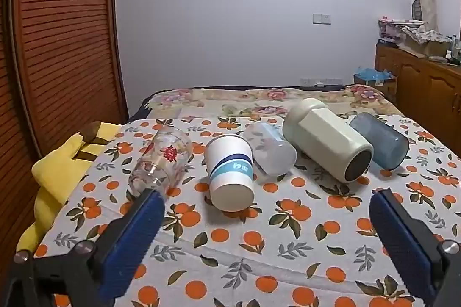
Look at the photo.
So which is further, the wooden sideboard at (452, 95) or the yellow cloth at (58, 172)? The wooden sideboard.
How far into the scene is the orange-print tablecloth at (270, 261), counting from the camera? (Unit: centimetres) Approximately 24.0 centimetres.
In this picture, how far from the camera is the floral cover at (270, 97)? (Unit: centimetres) Approximately 149.6 centimetres.
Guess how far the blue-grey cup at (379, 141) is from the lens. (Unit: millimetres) Approximately 387 millimetres.
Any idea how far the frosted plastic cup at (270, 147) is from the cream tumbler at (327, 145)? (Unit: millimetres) Approximately 79 millimetres.
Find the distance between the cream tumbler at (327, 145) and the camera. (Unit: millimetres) Approximately 355 millimetres.
